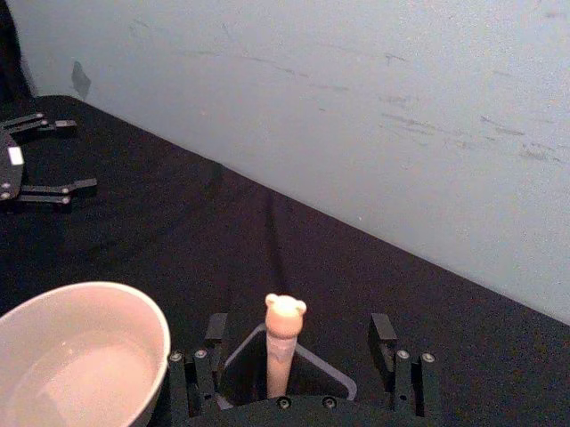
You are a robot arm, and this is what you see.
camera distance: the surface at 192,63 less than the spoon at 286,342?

Nope

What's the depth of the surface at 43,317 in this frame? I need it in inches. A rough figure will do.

11 inches

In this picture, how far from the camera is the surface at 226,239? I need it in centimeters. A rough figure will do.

44 centimeters

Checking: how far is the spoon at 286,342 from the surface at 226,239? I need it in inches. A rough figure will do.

11 inches

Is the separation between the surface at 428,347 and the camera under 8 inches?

Nope

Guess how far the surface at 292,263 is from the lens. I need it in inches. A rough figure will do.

16 inches

